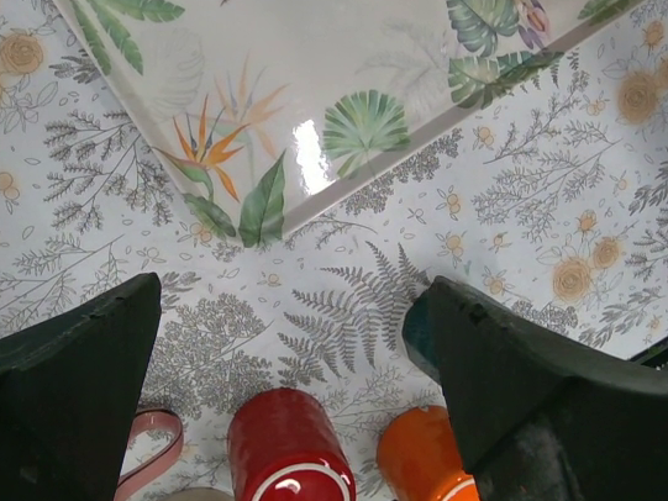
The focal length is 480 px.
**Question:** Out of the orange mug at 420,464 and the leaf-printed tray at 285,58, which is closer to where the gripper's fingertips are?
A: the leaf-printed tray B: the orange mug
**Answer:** A

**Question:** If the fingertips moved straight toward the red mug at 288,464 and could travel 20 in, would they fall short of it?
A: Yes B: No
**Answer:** B

